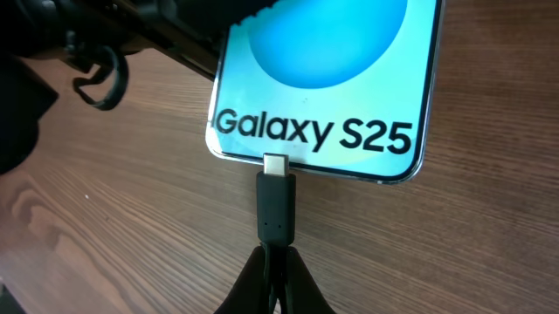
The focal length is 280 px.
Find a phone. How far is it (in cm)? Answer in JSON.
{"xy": [325, 79], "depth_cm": 8.8}
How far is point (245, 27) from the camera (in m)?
0.100
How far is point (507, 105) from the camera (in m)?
0.180
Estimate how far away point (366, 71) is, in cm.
8.3
